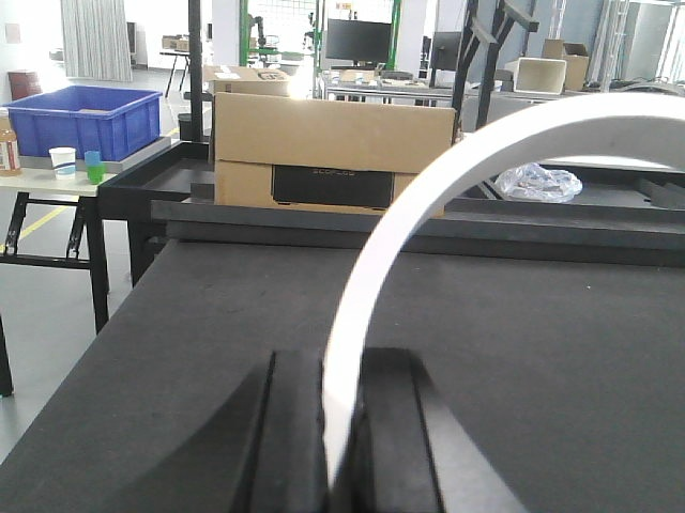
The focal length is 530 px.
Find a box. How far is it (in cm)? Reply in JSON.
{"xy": [322, 155], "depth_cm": 104.0}
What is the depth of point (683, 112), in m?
0.107
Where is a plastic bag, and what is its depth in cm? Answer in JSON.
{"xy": [527, 182], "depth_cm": 182.2}
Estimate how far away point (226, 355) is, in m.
0.715
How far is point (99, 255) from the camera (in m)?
1.578
